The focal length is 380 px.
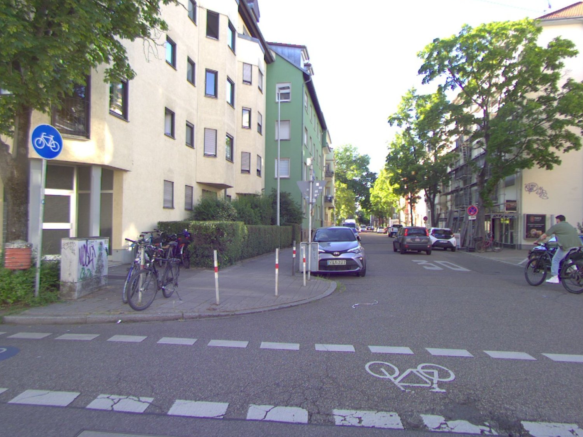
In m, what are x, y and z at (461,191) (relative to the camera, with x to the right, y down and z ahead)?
(15.99, -2.46, 37.32)

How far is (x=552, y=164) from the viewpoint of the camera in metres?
26.0

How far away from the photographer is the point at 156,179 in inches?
555

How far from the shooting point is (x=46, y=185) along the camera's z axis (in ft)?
38.4

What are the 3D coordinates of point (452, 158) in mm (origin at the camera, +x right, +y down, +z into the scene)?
(17690, -6383, 43371)

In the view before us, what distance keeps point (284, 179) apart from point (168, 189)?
16.2 metres

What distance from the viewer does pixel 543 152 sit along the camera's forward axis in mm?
22871

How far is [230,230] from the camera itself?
12265 mm

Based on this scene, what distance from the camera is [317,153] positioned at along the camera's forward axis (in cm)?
4713

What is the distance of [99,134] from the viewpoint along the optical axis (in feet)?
34.5

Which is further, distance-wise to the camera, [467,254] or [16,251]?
[467,254]

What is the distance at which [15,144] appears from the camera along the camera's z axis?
6.50 meters

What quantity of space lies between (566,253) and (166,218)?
12.7m

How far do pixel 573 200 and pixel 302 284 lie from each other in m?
24.5

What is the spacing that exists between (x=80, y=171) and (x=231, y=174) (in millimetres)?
11329

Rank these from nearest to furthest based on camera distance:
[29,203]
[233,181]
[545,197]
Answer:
[29,203], [233,181], [545,197]

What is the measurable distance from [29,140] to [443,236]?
24558 millimetres

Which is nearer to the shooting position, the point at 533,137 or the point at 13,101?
the point at 13,101

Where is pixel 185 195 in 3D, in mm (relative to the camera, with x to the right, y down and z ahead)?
(-4720, -973, 16784)

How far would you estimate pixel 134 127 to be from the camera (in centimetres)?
1260

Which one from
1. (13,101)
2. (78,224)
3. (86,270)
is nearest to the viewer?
(13,101)

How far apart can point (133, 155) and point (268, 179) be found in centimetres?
1866

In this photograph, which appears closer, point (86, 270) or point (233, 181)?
point (86, 270)
